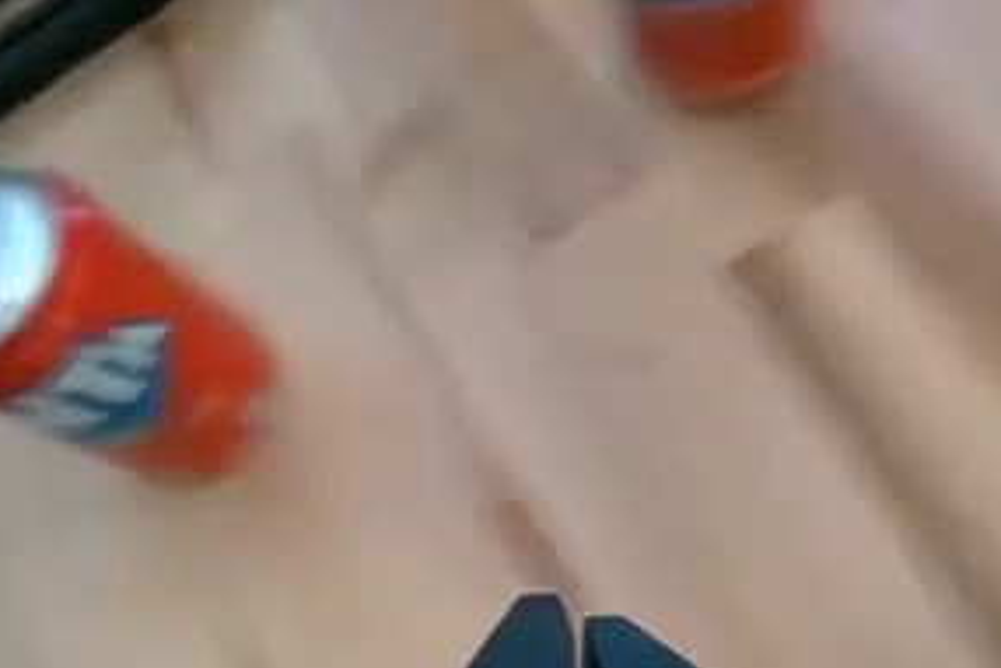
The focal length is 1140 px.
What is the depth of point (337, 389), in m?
0.384
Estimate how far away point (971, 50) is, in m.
0.352
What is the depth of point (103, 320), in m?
0.291
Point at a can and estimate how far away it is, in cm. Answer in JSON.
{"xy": [40, 313], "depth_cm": 27.7}
